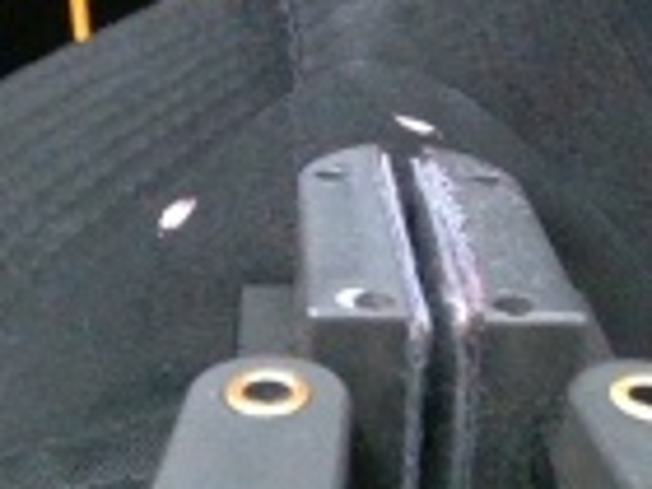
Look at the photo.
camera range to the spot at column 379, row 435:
0.081 meters
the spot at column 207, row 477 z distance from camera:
0.063 meters
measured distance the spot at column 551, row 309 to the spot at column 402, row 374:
0.013 meters
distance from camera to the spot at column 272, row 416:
0.069 meters
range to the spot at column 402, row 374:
0.080 meters
